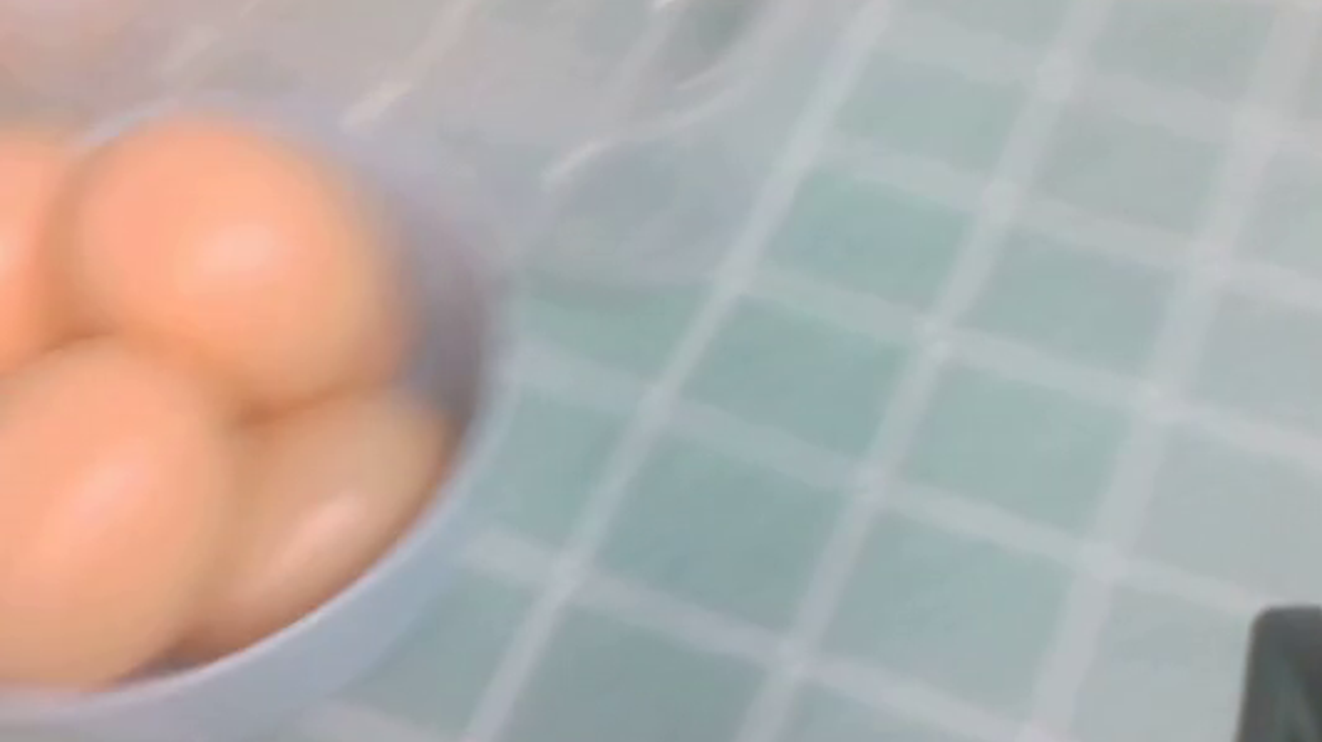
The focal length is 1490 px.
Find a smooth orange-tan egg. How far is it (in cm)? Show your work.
Location: (117, 445)
Edges: (119, 343), (119, 678)
Size in the image = 678 - 343 = 335 px
True size ≈ 5.0 cm
Depth = focal length * true size / size in the image = 1490 * 5.0 / 335 = 22.2 cm
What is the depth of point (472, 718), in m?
0.272
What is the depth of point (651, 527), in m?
0.293
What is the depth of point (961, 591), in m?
0.284
